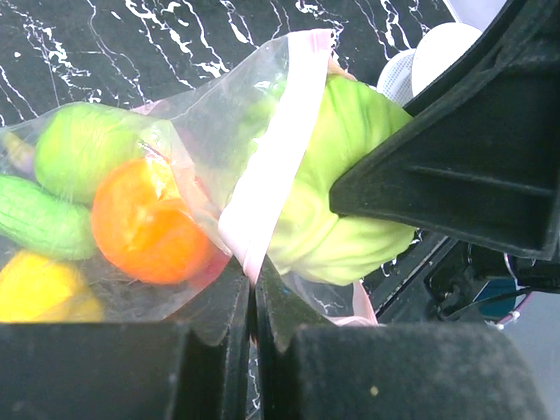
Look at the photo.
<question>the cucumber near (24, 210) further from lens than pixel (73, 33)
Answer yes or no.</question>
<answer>no</answer>
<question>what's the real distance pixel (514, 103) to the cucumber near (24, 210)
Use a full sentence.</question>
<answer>The cucumber near (24, 210) lies at a distance from pixel (514, 103) of about 276 mm.</answer>
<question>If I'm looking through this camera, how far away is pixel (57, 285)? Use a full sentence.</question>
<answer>Judging by eye, pixel (57, 285) is 244 mm from the camera.</answer>
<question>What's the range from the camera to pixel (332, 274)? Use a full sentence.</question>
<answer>The camera sees pixel (332, 274) at a depth of 181 mm.</answer>
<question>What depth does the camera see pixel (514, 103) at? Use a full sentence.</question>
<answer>Relative to the camera, pixel (514, 103) sits at a depth of 121 mm.</answer>
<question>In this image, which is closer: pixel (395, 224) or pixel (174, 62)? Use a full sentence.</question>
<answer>Comparing how far pixel (395, 224) and pixel (174, 62) are from the camera, the nearer is pixel (395, 224).</answer>
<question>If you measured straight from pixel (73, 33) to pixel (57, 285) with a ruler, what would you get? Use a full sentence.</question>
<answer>A string stretched from pixel (73, 33) to pixel (57, 285) would measure 254 mm.</answer>
